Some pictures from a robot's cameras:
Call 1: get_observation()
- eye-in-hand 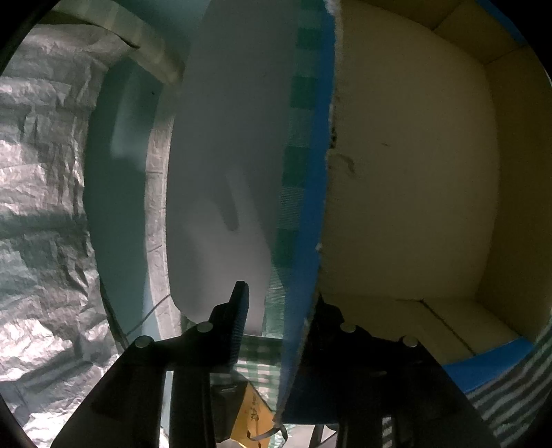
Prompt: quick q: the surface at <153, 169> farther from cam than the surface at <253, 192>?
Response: yes

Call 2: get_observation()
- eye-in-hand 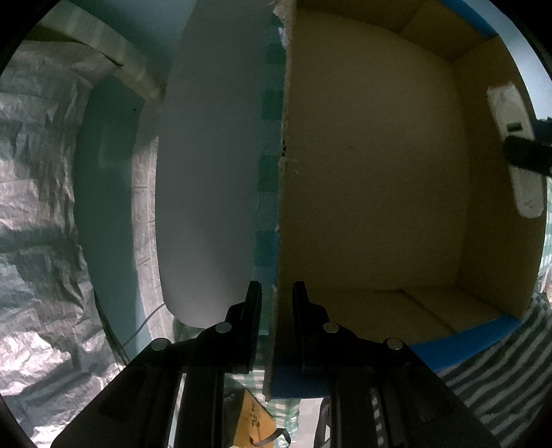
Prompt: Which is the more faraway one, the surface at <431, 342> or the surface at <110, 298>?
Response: the surface at <110, 298>

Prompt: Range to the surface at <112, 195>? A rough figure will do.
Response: about 14 in

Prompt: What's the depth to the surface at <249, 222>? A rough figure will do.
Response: about 6 in

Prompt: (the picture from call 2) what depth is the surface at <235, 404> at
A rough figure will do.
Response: about 20 in

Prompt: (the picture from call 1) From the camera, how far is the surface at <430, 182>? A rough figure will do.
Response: about 5 in

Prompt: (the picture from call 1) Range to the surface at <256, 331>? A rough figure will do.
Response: about 6 in

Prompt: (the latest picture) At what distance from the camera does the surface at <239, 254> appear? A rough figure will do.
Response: about 6 in

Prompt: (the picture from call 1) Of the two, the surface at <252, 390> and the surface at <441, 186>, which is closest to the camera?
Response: the surface at <441, 186>

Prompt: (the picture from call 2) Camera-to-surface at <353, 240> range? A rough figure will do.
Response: about 6 in

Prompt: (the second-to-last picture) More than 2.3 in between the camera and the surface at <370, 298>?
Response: yes

